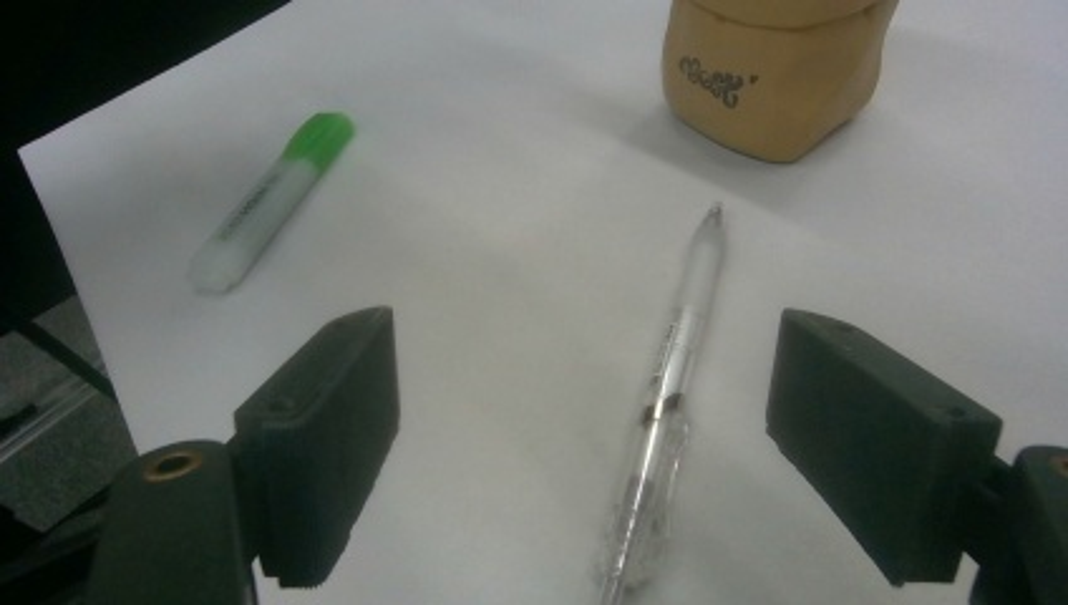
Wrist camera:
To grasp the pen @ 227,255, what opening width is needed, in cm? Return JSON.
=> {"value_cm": 2.1}
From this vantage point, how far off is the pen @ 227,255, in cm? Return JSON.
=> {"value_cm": 24.9}
